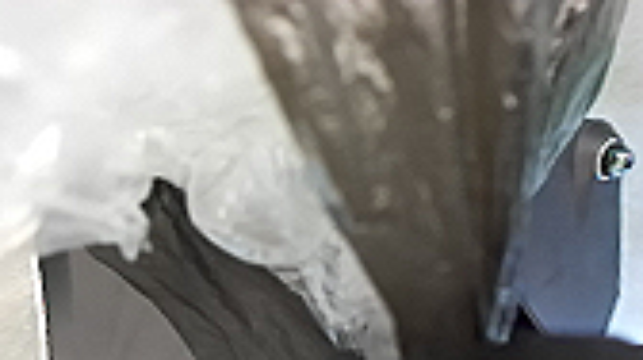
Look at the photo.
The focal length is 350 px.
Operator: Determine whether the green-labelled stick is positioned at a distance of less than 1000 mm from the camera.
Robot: I don't see the green-labelled stick anywhere in the frame.
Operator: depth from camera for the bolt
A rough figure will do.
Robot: 441 mm.
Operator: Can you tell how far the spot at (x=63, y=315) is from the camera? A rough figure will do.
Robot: 233 mm.
